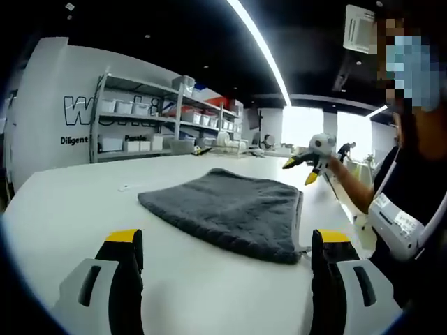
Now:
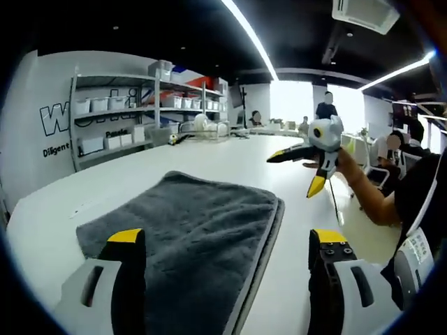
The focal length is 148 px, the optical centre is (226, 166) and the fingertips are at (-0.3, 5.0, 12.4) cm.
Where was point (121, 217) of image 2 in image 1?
[181, 191]
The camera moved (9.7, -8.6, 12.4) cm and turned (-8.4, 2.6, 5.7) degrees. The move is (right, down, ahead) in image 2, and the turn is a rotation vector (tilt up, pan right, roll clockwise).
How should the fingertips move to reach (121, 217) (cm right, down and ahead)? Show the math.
Match in image 1: (181, 191)
Lens distortion: too large to triangulate
Depth ≈ 24.6 cm
Right of the camera ≈ -22.4 cm
Down from the camera ≈ 10.8 cm
Offset = (right, down, depth) - fingertips = (-22.4, 10.8, 24.6) - (-0.3, 5.0, 12.4) = (-22.1, 5.8, 12.2) cm
Between the fingers? no
